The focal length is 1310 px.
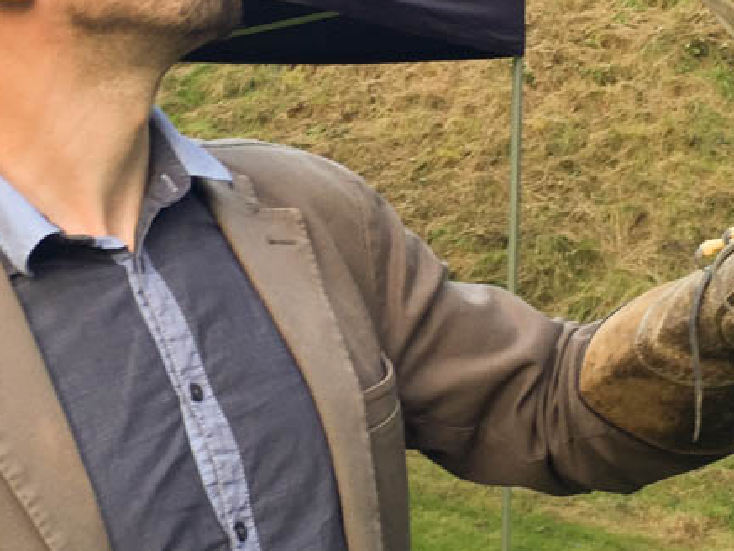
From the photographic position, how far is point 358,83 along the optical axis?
36.5 feet

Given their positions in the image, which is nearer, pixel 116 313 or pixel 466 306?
pixel 116 313

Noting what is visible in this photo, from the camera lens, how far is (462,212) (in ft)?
31.4

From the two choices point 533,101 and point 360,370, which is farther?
point 533,101

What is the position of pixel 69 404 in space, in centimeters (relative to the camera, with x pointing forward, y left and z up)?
(119, 26, -11)

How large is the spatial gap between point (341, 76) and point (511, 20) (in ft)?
22.8

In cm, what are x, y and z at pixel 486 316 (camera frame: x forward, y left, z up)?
(155, -14, -5)

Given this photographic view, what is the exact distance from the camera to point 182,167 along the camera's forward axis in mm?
1366

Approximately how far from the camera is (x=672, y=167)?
8942mm

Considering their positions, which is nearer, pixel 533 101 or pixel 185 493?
pixel 185 493

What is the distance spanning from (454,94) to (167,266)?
30.6 ft

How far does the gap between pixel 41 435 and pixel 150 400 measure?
111mm

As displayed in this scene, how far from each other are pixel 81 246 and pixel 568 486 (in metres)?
0.69

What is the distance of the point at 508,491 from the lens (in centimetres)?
561

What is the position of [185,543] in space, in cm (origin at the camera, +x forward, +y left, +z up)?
(119, 16, -24)

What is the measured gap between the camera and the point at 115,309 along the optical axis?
125cm

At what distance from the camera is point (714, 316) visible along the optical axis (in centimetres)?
141

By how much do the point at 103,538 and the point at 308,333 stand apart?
0.94 ft

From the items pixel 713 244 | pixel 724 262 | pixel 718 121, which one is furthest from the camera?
pixel 718 121

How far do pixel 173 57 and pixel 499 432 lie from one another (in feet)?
1.91

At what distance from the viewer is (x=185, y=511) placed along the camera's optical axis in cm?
120

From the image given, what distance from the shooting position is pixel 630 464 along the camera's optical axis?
60.9 inches

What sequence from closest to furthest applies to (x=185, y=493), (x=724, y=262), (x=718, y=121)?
(x=185, y=493)
(x=724, y=262)
(x=718, y=121)
